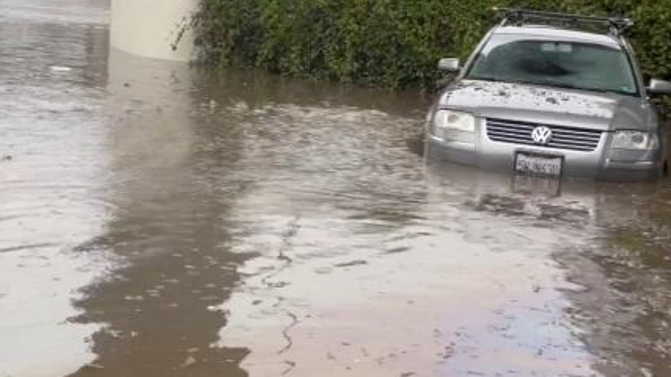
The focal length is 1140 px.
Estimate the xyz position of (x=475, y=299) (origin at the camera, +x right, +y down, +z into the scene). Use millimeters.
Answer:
(775, 614, 6353)

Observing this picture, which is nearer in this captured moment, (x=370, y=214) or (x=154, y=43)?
(x=370, y=214)

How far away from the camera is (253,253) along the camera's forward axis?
23.2 ft

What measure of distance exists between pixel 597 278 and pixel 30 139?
5.80 meters

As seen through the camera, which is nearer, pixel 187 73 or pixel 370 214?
pixel 370 214

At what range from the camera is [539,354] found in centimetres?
549

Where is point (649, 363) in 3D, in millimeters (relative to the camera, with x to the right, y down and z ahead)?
(1497, 834, 5480)

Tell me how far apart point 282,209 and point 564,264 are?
2.20 meters

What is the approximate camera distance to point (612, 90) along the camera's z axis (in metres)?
10.6

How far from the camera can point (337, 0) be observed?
1766 cm

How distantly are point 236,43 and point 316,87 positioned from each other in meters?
2.42

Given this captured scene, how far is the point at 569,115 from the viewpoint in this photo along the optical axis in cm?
969

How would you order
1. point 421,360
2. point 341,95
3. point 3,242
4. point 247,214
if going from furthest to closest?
1. point 341,95
2. point 247,214
3. point 3,242
4. point 421,360

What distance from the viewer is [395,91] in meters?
17.3

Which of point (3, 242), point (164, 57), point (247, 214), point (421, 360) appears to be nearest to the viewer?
point (421, 360)

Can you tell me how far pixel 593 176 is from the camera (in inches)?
383

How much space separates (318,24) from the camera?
58.9ft

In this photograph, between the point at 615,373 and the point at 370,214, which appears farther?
the point at 370,214

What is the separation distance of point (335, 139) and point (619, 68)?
10.1 feet

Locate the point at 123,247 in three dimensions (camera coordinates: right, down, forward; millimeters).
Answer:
(-1306, 363, 6999)

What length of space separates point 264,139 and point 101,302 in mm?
6097

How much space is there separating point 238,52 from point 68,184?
10.7m

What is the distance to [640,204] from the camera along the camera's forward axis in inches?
369
